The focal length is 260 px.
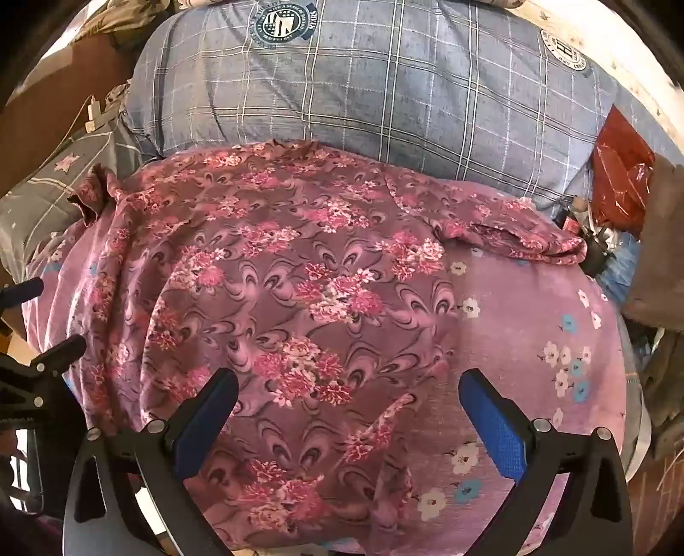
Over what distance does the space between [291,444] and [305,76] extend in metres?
0.550

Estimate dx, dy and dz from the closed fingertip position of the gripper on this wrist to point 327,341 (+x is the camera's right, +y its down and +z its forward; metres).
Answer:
(-0.015, 0.002, 0.067)

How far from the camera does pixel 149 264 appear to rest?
22.4cm

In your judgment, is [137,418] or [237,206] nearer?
[137,418]

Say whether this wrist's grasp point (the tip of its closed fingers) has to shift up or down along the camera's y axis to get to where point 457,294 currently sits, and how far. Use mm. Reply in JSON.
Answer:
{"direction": "up", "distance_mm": 34}

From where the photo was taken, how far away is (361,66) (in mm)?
341

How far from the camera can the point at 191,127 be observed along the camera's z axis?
443 mm

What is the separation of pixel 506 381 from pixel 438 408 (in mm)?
68

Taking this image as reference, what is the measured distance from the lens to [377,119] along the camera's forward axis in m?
0.392

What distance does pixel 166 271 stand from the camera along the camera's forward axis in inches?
9.02

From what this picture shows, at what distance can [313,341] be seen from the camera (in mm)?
196

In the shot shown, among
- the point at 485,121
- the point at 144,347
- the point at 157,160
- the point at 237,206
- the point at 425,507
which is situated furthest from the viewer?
the point at 157,160

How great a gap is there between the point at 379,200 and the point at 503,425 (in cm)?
28.8

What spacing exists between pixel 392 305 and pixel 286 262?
0.340 ft

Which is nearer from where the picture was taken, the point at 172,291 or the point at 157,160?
the point at 172,291

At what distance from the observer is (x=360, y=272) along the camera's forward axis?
233 mm

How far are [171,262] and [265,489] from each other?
0.235 m

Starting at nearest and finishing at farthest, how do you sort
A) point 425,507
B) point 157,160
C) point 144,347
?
1. point 425,507
2. point 144,347
3. point 157,160

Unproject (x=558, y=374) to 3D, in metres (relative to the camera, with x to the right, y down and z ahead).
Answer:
(0.205, 0.080, 0.181)

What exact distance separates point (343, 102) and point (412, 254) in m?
0.342

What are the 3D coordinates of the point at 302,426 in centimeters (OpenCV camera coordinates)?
(-3.0, 9.3, 16.3)

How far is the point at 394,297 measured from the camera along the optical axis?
21.9 centimetres

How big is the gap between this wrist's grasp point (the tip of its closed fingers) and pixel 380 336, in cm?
7.5

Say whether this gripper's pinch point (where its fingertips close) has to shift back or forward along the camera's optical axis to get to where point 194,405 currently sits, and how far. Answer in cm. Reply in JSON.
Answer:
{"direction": "back", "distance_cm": 5.6}

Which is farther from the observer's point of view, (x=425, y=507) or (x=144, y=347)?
(x=144, y=347)

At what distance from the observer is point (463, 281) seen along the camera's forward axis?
0.235m

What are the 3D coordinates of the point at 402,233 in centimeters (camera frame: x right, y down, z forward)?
(5.7, -5.9, 25.8)
